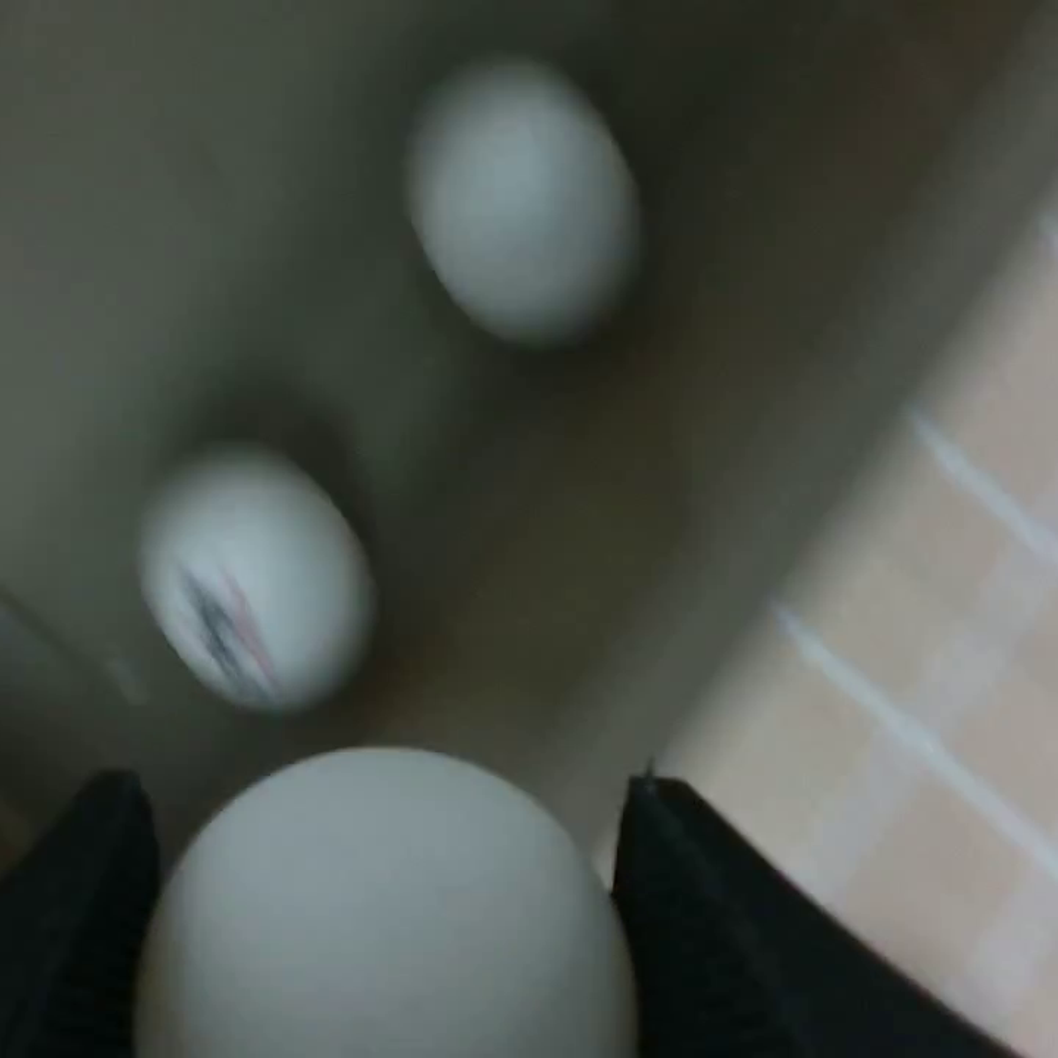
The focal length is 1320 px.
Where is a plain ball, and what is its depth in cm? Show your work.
Location: (388, 923)
Edges: (159, 903), (610, 903)
Size in pixels = 610 - 159 = 451 px
Real size ≈ 3.4 cm
Depth = focal length * real size / size in pixels = 1320 * 3.4 / 451 = 10.0 cm
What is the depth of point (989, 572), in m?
0.27
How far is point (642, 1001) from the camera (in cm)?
10.7
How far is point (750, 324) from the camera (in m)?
0.22
